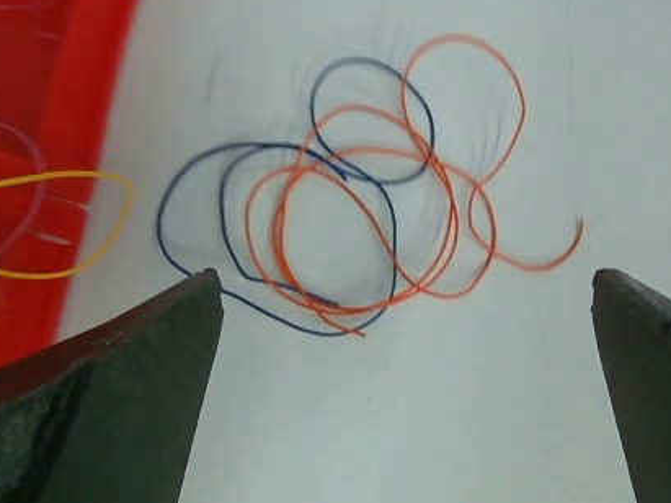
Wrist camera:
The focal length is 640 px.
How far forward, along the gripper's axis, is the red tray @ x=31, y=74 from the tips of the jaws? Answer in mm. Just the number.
153

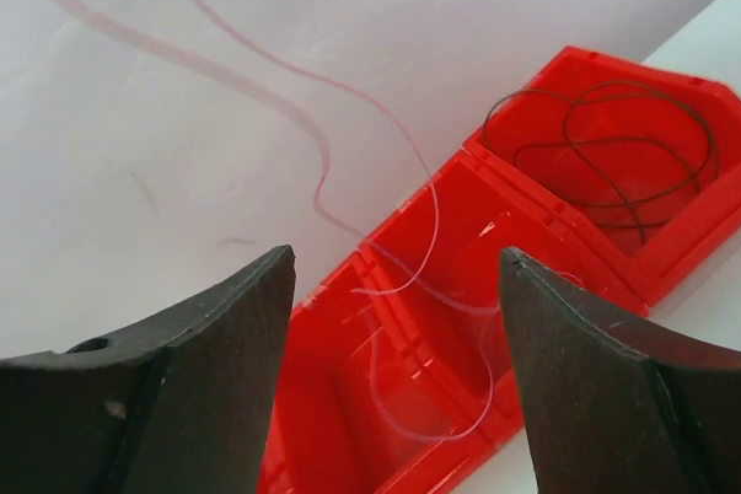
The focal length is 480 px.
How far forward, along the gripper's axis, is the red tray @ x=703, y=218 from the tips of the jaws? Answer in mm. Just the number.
86

